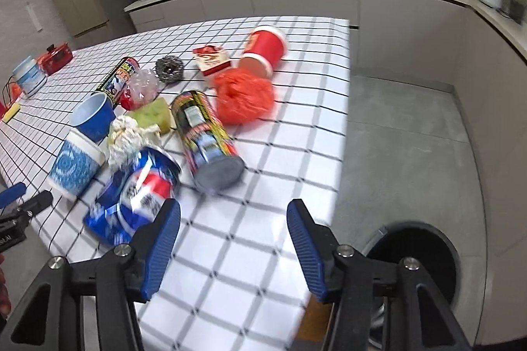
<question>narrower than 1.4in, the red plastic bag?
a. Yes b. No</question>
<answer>b. No</answer>
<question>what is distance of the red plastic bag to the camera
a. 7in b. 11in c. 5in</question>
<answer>b. 11in</answer>
